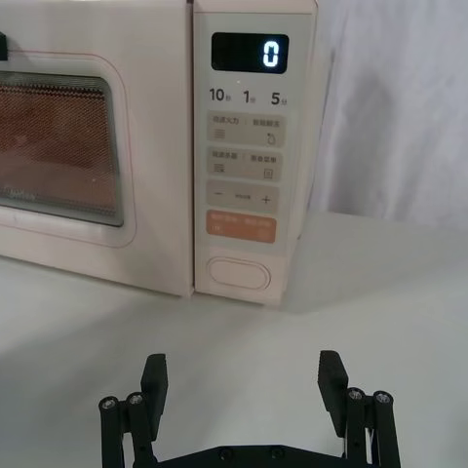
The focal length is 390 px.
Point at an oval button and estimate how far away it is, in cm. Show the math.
Location: (237, 274)
Endpoints: (208, 268), (270, 279)
Size in pixels = sqrt((270 - 208)**2 + (279 - 268)**2) = 63 px
True size ~ 5.6 cm
Distance from the camera = focal length * true size / size in pixels = 390 * 5.6 / 63 = 34.7 cm
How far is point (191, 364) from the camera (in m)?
0.303
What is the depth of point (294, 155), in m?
0.283
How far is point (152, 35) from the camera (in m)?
0.270
